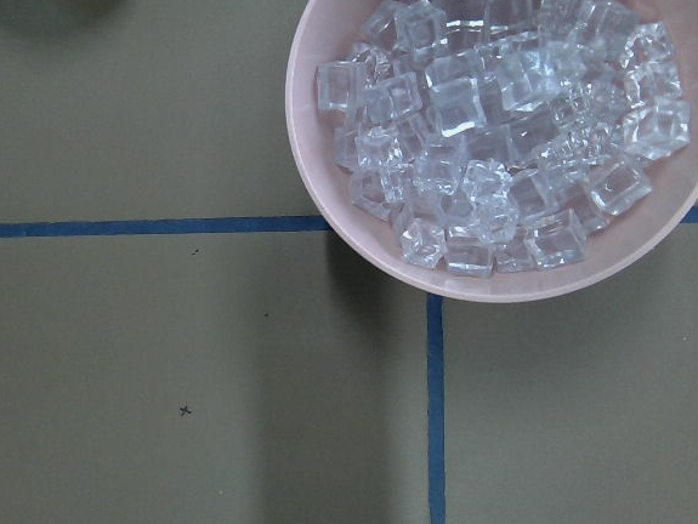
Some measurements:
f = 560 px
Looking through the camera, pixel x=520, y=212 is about 293 mm away.
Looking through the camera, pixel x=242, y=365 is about 372 mm away.
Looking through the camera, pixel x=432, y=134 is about 298 mm away.
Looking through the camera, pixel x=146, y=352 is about 382 mm away.
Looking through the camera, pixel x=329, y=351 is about 364 mm away.
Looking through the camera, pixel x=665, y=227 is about 251 mm away.
